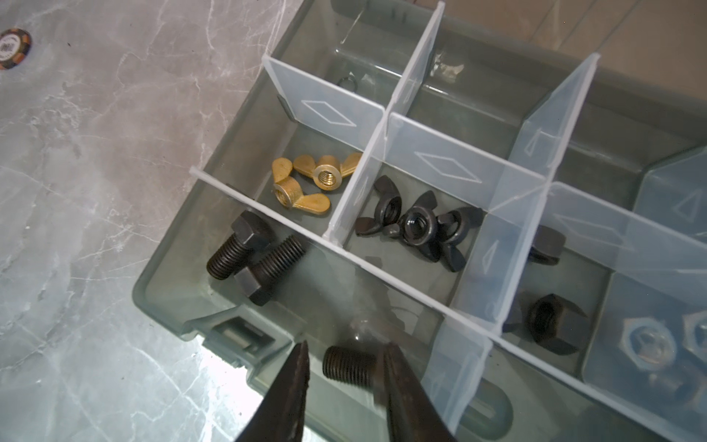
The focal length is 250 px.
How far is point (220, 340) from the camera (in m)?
0.114
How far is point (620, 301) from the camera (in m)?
0.130
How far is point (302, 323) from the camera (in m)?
0.154
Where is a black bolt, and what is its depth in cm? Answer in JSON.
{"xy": [347, 365], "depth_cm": 13.2}
